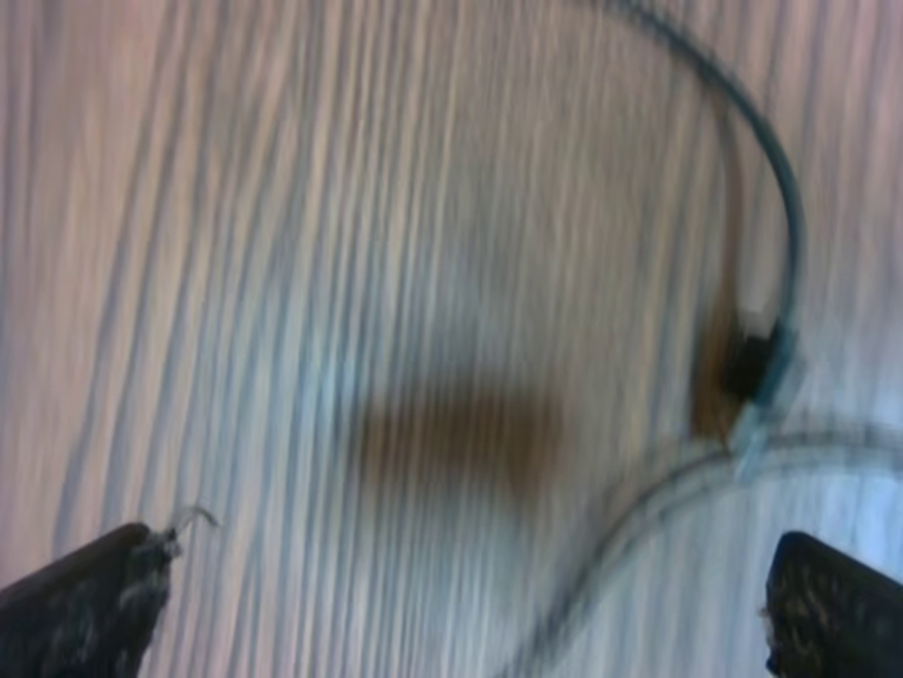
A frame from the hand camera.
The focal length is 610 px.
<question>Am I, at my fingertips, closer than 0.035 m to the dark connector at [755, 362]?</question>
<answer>nope</answer>
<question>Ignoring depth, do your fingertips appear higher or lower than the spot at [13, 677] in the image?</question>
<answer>higher</answer>
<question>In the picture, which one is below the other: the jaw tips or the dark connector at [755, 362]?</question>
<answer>the jaw tips</answer>
